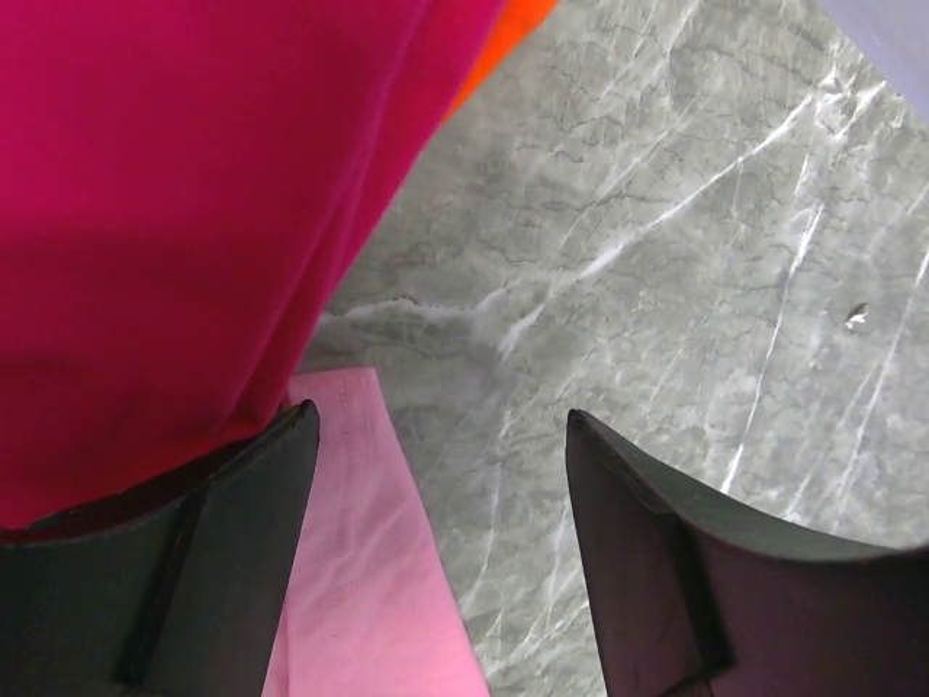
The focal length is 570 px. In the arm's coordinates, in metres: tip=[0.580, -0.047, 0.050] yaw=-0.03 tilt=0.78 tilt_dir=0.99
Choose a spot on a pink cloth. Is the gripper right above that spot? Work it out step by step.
Pink cloth: at (372, 628)
Going straight down, the gripper lands at: (398, 388)
Error right in the picture ≈ -0.010 m
Error up in the picture ≈ -0.086 m
Picture right, in the arm's axes = (cos(yaw), sin(yaw)) = (cos(-0.03), sin(-0.03)) = (1.000, -0.030)
Picture up, in the arm's axes = (-sin(yaw), cos(yaw)) = (0.030, 1.000)
Move = error right × picture right + error up × picture up = -0.010 × (1.000, -0.030) + (-0.086) × (0.030, 1.000) = (-0.013, -0.086) m
Goal = tip + move = (0.580, -0.047) + (-0.013, -0.086) = (0.567, -0.133) m
Length of the move = √((-0.013)² + (-0.086)²) = 0.087 m
Lined up (within 0.02 m)? 0.087 ≥ 0.02, so no
